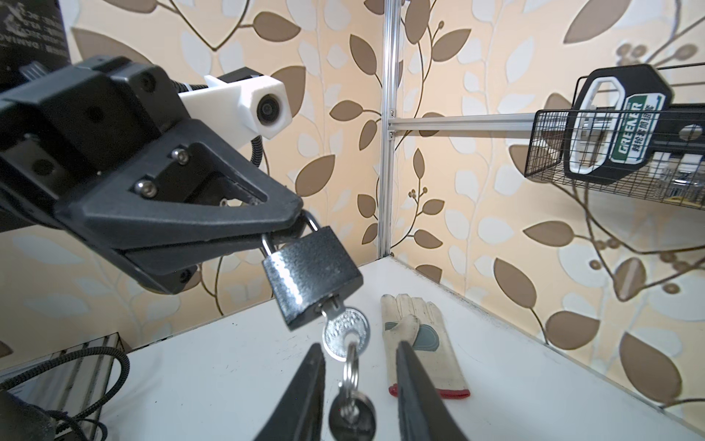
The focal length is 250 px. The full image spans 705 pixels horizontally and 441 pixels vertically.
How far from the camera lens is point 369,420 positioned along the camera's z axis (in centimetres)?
7.7

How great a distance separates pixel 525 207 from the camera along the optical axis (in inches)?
20.75

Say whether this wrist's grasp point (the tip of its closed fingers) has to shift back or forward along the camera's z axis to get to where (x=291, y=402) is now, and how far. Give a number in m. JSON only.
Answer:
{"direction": "back", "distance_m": 0.029}

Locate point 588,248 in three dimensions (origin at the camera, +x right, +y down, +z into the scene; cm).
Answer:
(41.7, 5.9, 45.5)

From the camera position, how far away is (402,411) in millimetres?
63

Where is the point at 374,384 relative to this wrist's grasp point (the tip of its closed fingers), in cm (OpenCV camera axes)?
(2.3, 22.0, 32.6)

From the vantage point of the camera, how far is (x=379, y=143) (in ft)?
2.712

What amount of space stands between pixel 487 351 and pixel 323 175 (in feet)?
1.850

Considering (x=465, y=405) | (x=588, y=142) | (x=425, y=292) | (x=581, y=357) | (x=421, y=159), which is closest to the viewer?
(x=588, y=142)

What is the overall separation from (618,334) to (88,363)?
3.140ft

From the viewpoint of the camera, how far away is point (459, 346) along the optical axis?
50.1 centimetres

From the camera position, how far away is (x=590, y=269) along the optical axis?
1.499 feet

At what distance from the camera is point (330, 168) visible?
0.735 m

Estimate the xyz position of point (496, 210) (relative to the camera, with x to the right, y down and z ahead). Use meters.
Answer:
(0.316, -0.009, 0.578)

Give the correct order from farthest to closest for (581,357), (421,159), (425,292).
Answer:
(421,159)
(425,292)
(581,357)

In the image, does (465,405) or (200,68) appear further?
(200,68)

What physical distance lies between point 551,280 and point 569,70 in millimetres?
375

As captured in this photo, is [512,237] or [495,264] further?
[495,264]

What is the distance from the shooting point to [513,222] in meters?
0.552

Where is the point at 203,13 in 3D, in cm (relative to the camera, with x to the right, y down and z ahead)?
(-31.4, -37.3, 49.0)

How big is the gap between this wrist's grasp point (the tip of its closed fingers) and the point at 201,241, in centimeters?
8.2

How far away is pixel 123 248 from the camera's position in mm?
103

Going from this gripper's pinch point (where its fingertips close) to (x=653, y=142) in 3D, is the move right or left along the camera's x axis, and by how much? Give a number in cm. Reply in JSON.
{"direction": "right", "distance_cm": 32.9}

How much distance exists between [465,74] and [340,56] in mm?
330

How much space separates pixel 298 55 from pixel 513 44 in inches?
18.88

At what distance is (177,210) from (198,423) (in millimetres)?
423

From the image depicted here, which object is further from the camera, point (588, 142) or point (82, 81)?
point (588, 142)
